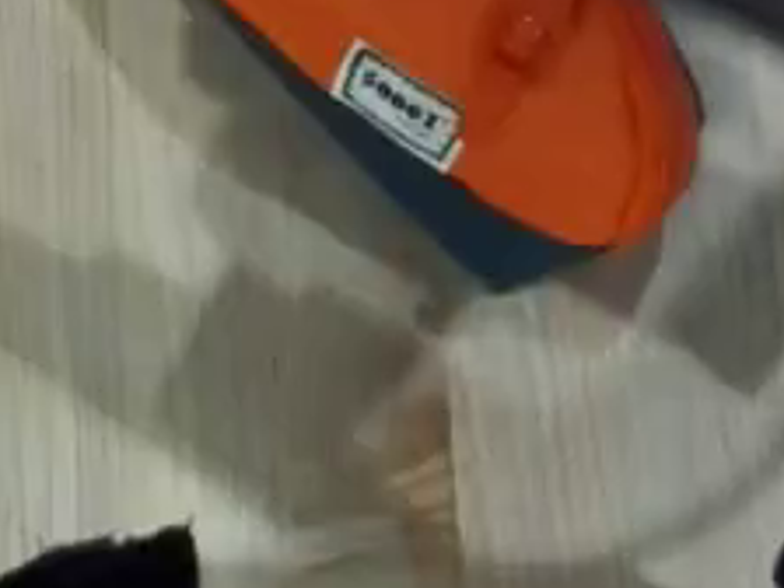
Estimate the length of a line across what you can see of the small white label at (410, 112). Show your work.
Physical span ≈ 3.8 cm
Endpoints: (339, 64), (461, 147)
Span in pixels = √((461 − 339)² + (147 − 64)²) = 148 px
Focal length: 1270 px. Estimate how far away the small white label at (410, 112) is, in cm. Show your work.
Distance from the camera = focal length × physical span ÷ span in pixels = 1270 × 3.8 ÷ 148 = 32.6 cm
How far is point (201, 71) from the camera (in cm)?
37.5
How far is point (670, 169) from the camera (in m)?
0.303
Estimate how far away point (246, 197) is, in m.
0.368
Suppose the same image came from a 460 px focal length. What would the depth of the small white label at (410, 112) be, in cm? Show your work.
Distance from the camera = focal length × physical span ÷ span in pixels = 460 × 3.8 ÷ 148 = 11.8 cm
